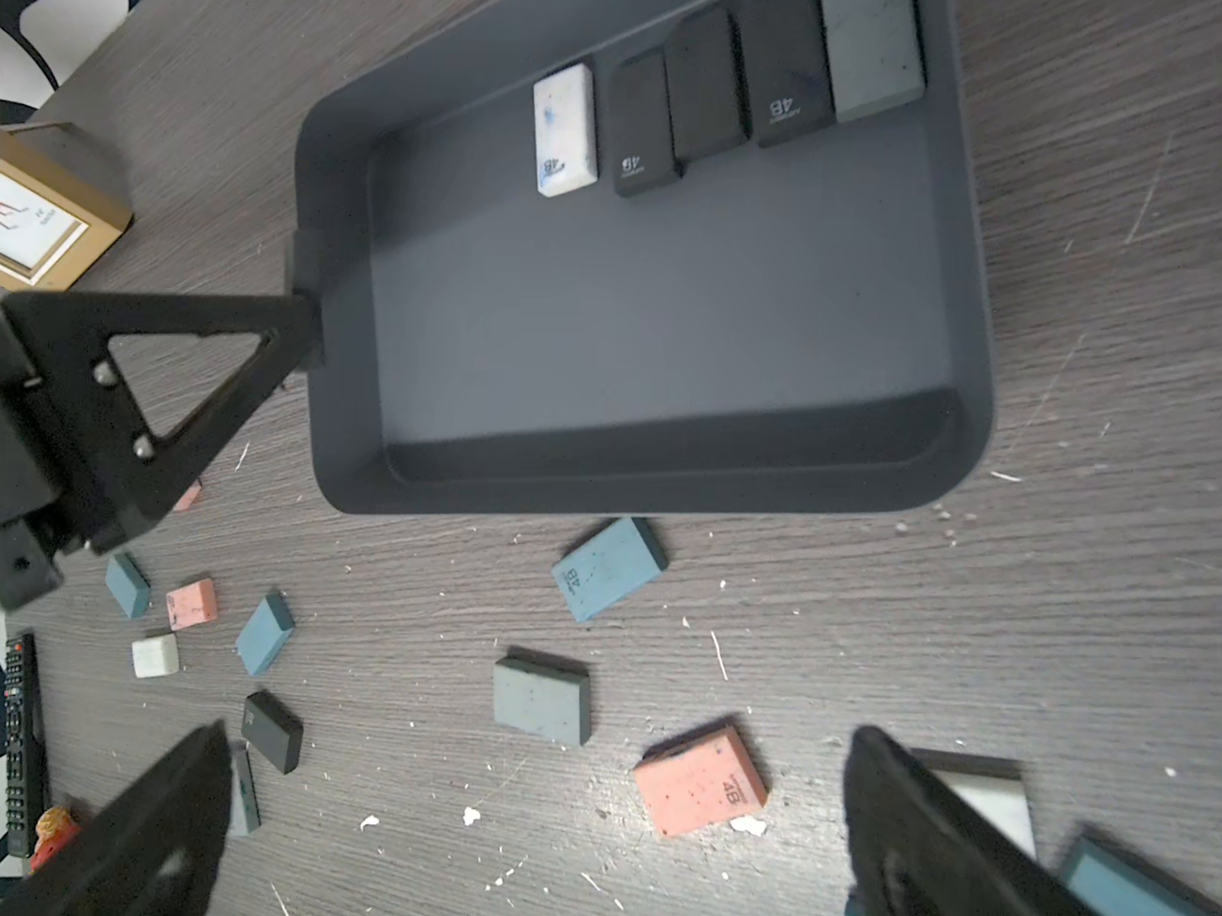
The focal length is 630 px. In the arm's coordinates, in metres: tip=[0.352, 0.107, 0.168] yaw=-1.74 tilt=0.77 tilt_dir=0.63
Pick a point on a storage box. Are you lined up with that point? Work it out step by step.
Storage box: at (653, 296)
Where the gripper would land if it went straight down: (805, 566)
Offset right in the image ≈ -0.056 m
Offset up in the image ≈ 0.094 m
Image right, in the arm's axes = (cos(yaw), sin(yaw)) = (cos(-1.74), sin(-1.74)) = (-0.168, -0.986)
Image up, in the arm's axes = (-sin(yaw), cos(yaw)) = (0.986, -0.168)
Move = offset right × image right + offset up × image up = -0.056 × (-0.168, -0.986) + 0.094 × (0.986, -0.168) = (0.102, 0.039) m
New position = tip + move = (0.352, 0.107) + (0.102, 0.039) = (0.454, 0.146) m
Distance to move = √(0.102² + 0.039²) = 0.109 m
Lined up (within 0.02 m)? 0.109 ≥ 0.02, so no
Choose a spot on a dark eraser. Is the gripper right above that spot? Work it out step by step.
Dark eraser: at (644, 125)
Where the gripper would land if it went straight down: (805, 566)
Offset right in the image ≈ -0.054 m
Offset up in the image ≈ 0.155 m
Image right, in the arm's axes = (cos(yaw), sin(yaw)) = (cos(-1.74), sin(-1.74)) = (-0.168, -0.986)
Image up, in the arm's axes = (-sin(yaw), cos(yaw)) = (0.986, -0.168)
Move = offset right × image right + offset up × image up = -0.054 × (-0.168, -0.986) + 0.155 × (0.986, -0.168) = (0.162, 0.027) m
New position = tip + move = (0.352, 0.107) + (0.162, 0.027) = (0.514, 0.134) m
Distance to move = √(0.162² + 0.027²) = 0.164 m
Lined up (within 0.02 m)? 0.164 ≥ 0.02, so no
